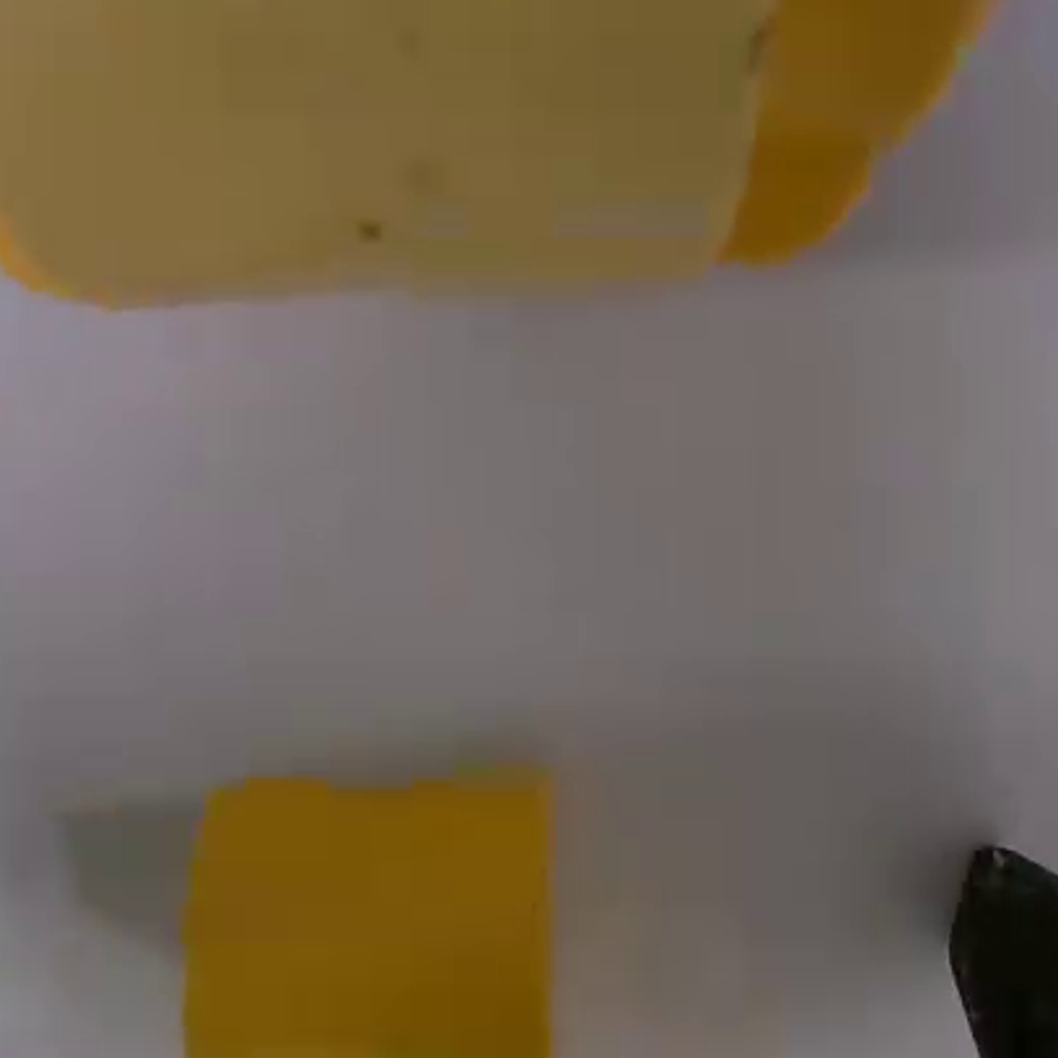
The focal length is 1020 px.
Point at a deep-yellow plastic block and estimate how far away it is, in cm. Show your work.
Position in the image: (369, 958)
Opposite edges: (185, 959), (551, 959)
Size in pixels = 551 − 185 = 366 px
True size ≈ 3.0 cm
Distance = focal length × true size ÷ size in pixels = 1020 × 3.0 ÷ 366 = 8.4 cm
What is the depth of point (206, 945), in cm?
8.3
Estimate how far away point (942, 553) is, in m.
0.080
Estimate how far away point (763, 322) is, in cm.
7.4
